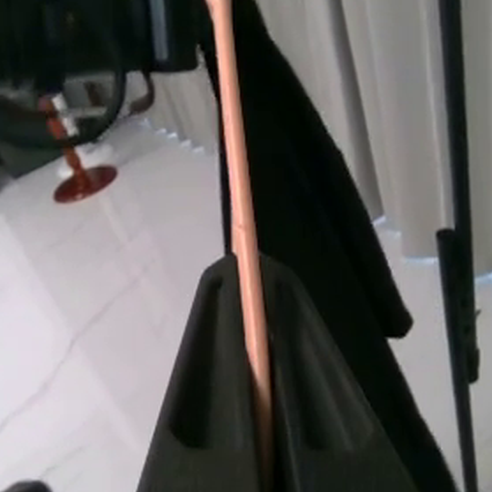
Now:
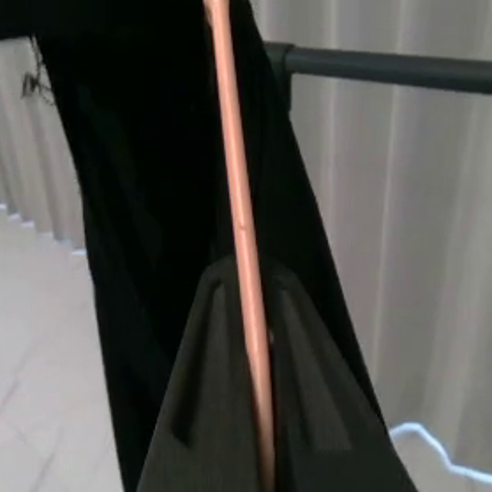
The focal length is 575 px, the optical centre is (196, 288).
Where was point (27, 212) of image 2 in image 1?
[196, 138]
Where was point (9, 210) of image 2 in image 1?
[180, 138]
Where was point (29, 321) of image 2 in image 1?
[213, 241]
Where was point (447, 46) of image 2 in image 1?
out of view
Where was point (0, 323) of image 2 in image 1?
[188, 245]
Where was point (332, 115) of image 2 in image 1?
out of view
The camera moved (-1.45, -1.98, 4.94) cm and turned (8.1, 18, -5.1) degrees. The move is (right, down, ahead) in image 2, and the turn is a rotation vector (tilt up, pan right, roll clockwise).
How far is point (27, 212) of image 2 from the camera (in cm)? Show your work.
In image 1: (196, 138)
Lens distortion: small
With the camera's turn undone = (196, 138) rotated by (-8.1, -18, 5.1) degrees = (22, 210)
Disparity in x = 22 - 27 = -5 px, too small to triangulate
Depth by eye: about 299.2 cm
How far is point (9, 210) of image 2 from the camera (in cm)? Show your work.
In image 1: (180, 138)
Lens distortion: small
With the camera's turn undone = (180, 138) rotated by (-8.1, -18, 5.1) degrees = (5, 208)
Disparity in x = 5 - 9 = -4 px, too small to triangulate
Depth by eye: about 314.5 cm
